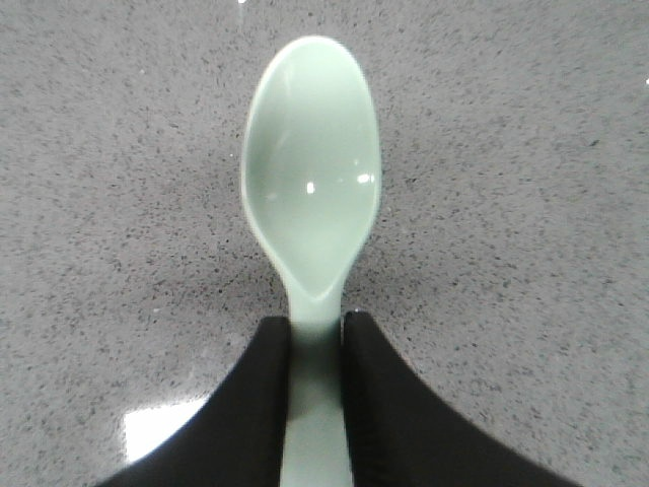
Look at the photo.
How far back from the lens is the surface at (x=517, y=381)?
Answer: Approx. 31.7 centimeters
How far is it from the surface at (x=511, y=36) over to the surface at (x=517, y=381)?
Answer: Approx. 23.4 centimeters
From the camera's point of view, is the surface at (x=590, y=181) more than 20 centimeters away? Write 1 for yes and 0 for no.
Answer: 1
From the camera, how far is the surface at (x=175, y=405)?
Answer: Approx. 30.6 centimeters
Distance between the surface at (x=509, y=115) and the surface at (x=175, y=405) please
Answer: Approx. 28.8 centimeters
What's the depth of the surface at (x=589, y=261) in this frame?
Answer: Approx. 33.2 centimeters
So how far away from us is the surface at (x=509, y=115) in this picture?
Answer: Approx. 34.6 centimeters
